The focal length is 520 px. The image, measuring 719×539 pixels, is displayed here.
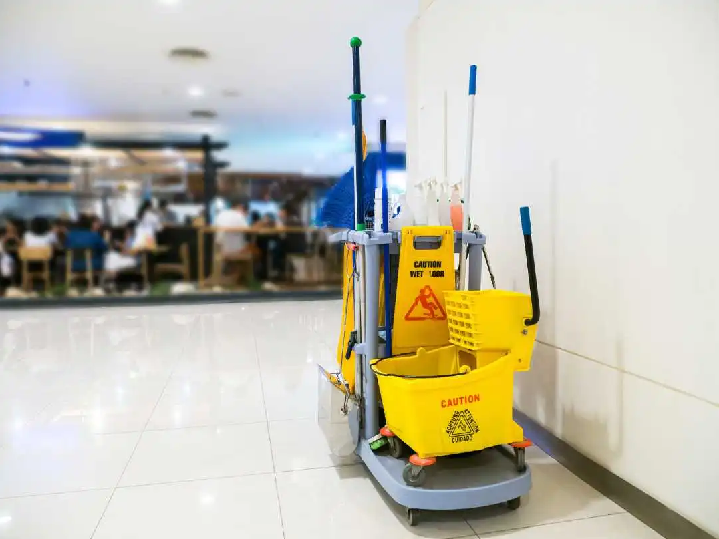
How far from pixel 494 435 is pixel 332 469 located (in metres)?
0.70

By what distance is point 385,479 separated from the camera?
169 centimetres

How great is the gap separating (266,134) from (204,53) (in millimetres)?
3473

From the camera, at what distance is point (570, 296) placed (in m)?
2.00

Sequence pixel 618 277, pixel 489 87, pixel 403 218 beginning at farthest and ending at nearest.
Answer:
pixel 489 87 → pixel 403 218 → pixel 618 277

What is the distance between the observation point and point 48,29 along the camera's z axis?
485 centimetres

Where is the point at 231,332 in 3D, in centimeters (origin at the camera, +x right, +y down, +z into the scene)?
(-127, 63, 515)

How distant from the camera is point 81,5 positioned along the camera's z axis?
434cm

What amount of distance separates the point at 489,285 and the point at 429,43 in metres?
1.74

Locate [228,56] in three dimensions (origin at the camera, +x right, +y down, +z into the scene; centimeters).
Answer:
(-140, -227, 553)

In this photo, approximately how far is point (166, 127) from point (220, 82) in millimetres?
2618

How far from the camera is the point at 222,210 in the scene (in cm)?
859

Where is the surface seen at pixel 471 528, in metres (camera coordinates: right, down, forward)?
(0.35, 0.81, 1.62)

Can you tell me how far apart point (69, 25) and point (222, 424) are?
4.22 m

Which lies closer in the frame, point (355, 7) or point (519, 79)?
point (519, 79)

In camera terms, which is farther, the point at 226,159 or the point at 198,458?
the point at 226,159

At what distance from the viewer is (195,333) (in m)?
5.11

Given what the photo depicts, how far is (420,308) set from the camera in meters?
1.93

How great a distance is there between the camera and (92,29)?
15.8 feet

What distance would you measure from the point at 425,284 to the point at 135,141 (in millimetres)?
8261

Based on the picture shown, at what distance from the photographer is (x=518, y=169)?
7.78 ft

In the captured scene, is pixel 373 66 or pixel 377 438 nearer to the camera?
pixel 377 438

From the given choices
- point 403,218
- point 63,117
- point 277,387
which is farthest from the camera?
point 63,117
